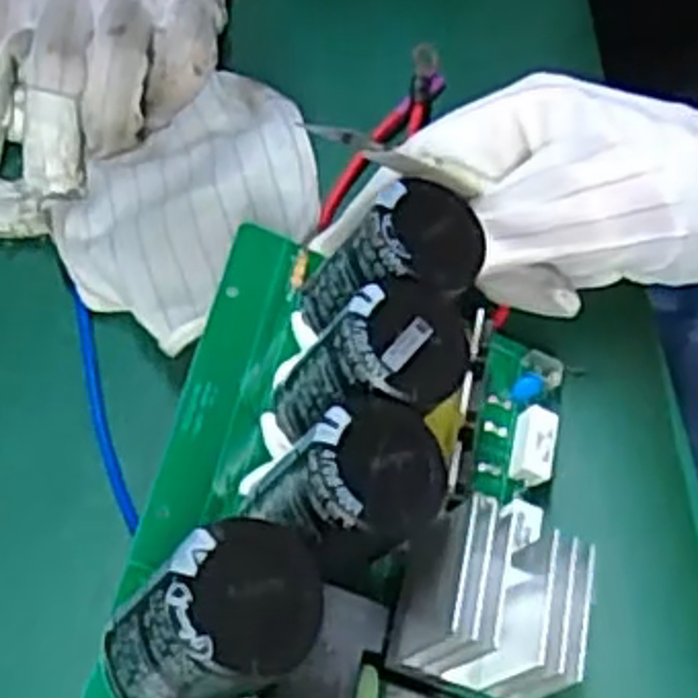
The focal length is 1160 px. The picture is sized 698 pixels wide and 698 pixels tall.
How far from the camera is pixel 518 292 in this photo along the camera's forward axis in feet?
1.195

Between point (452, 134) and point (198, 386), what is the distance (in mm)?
109

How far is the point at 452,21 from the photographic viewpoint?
482 mm

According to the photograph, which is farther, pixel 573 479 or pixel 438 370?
pixel 573 479

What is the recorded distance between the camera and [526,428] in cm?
35.2

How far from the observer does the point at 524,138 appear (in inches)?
13.54

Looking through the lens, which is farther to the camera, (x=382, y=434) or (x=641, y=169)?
(x=641, y=169)

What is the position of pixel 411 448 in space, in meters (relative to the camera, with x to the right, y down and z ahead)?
(0.015, 0.023, 0.274)

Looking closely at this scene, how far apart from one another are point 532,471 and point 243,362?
9.2 cm

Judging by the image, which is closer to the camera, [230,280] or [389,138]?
[230,280]

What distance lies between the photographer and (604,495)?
35.6cm

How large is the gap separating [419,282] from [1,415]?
0.509 ft

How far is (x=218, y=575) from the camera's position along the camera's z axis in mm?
242

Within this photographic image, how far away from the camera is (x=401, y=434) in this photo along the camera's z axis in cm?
27.5

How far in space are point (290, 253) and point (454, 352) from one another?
0.259 feet

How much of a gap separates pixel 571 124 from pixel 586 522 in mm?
120

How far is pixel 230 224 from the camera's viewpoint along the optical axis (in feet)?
1.218

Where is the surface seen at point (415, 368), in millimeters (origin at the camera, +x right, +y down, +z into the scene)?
(17, 5, 287)

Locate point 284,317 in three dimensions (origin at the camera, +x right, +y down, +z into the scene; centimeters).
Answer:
(-1.9, -0.9, 34.3)

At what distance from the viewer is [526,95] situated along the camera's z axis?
0.342m

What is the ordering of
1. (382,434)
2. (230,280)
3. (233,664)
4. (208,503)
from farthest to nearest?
(230,280) > (208,503) > (382,434) > (233,664)

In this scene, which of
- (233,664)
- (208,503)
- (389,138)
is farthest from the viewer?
(389,138)
